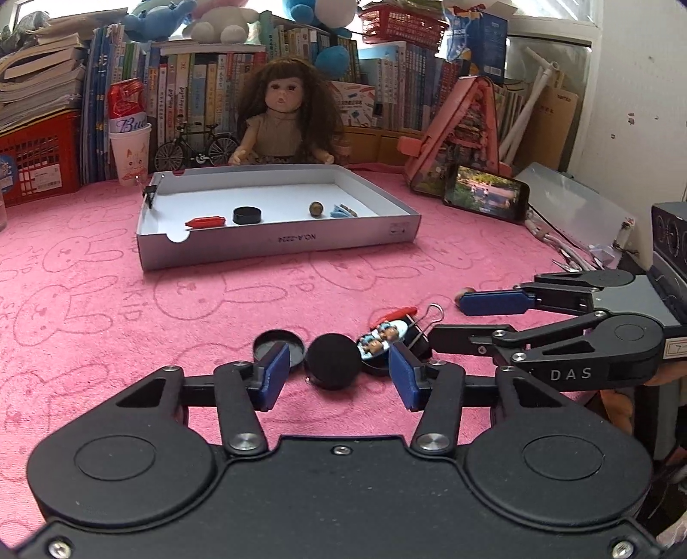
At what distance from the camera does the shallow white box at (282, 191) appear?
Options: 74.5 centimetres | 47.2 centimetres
47.2 centimetres
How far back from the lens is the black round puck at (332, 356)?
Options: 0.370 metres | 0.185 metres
0.185 metres
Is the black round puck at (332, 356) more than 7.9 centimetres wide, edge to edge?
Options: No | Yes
No
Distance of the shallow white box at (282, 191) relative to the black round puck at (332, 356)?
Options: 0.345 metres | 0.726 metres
0.345 metres
